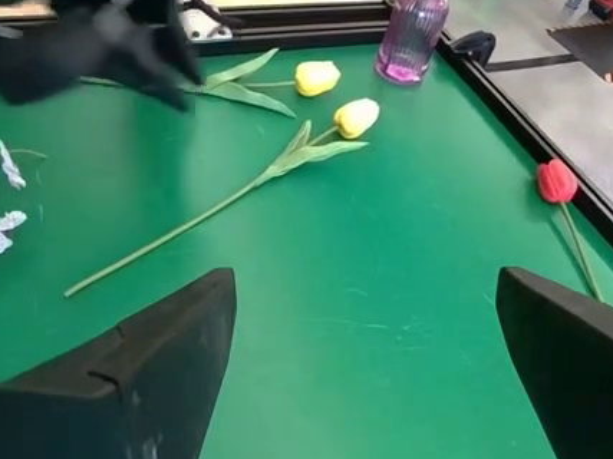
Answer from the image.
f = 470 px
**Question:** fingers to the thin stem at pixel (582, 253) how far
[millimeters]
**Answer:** roughly 417 millimeters

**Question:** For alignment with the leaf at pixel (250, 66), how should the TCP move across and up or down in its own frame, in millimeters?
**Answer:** left: 86 millimeters / up: 28 millimeters

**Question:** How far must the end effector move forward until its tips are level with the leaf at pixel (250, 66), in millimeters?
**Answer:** roughly 432 millimeters

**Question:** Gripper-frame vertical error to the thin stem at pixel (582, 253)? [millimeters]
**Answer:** down: 138 millimeters

